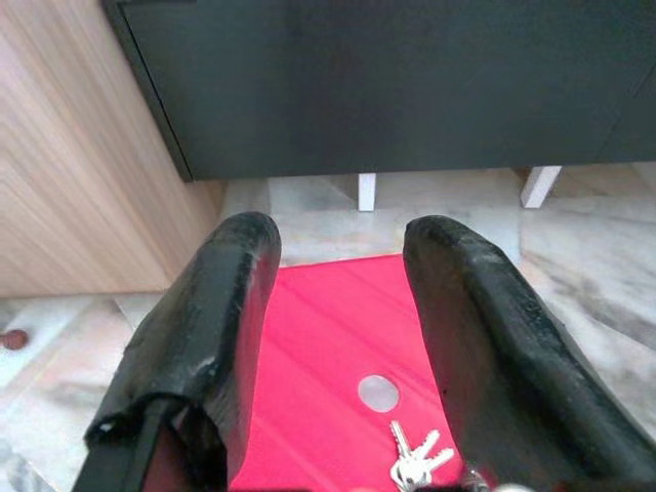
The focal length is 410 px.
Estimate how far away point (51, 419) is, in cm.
76.0
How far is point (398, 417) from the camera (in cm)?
31.9
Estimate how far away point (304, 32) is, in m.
0.566
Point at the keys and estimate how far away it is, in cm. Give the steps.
Position in the image: (416, 461)
Opposite edges: (398, 456), (452, 456)
Apparent span = 452 - 398 = 54 px
Real span: about 3.9 cm
Distance = focal length * real span / apparent span = 410 * 3.9 / 54 = 29.6 cm
